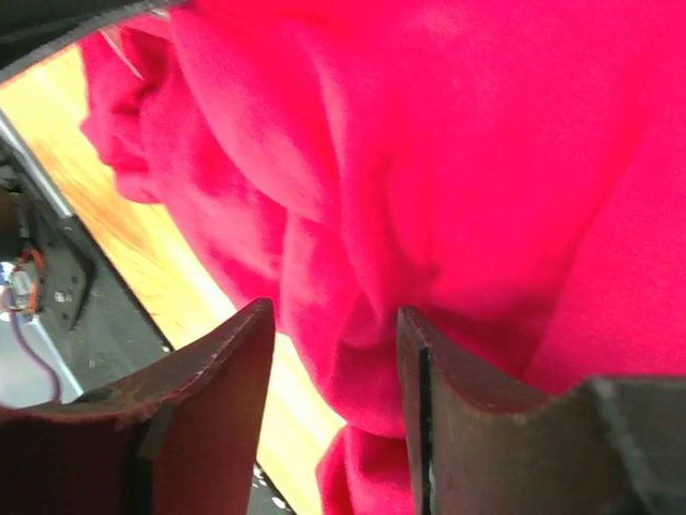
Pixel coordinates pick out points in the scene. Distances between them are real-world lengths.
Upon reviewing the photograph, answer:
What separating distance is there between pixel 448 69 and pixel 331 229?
6.0cm

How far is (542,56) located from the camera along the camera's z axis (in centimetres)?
11.5

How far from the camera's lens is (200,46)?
14.3 cm

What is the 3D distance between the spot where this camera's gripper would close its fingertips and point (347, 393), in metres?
0.028

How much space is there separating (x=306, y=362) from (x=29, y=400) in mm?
422

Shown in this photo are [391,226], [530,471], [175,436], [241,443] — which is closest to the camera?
[530,471]

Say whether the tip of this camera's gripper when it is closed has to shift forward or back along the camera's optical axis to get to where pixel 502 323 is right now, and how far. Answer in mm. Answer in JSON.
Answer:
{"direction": "back", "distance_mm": 18}

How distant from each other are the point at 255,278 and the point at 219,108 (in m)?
0.079

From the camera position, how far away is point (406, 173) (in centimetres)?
13.7

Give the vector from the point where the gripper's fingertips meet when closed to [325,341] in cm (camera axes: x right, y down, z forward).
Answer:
(-0.3, 1.1, 0.7)

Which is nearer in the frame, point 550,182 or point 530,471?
point 530,471

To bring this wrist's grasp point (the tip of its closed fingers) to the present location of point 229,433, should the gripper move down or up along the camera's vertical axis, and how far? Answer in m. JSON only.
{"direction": "down", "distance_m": 0.017}

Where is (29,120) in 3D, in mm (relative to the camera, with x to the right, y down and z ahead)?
(-244, -107, 360)

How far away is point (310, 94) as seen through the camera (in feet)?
0.455

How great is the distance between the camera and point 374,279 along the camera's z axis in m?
0.140

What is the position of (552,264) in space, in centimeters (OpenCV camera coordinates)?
(5.5, 0.2, 12.0)

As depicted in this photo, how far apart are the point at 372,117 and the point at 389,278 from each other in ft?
0.156

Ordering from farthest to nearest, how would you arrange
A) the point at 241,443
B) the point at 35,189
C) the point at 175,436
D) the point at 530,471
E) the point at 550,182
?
1. the point at 35,189
2. the point at 550,182
3. the point at 241,443
4. the point at 175,436
5. the point at 530,471

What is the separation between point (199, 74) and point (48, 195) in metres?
0.282

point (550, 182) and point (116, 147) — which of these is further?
point (116, 147)

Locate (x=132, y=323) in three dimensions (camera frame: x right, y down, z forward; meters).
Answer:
(-0.145, 0.046, 0.320)

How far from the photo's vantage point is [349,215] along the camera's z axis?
0.138 m

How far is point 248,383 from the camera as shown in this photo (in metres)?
0.104

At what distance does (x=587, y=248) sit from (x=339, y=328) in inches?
3.08

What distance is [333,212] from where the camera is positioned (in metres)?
0.146

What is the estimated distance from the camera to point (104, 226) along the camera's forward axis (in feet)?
1.053

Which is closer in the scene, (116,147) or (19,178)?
(116,147)
